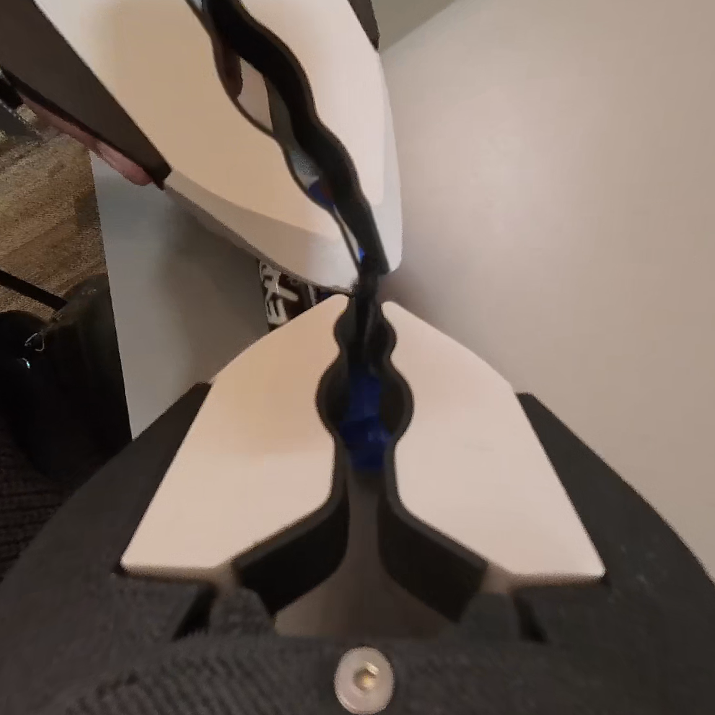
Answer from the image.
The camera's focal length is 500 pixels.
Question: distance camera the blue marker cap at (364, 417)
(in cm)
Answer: 14.0 centimeters

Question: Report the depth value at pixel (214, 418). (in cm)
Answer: 9.0 centimeters

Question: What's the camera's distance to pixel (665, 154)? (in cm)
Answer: 16.5 centimeters

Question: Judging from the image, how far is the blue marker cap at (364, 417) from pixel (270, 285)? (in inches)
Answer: 2.2 inches

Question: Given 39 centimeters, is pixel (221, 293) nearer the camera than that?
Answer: yes

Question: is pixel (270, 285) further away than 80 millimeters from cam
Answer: yes

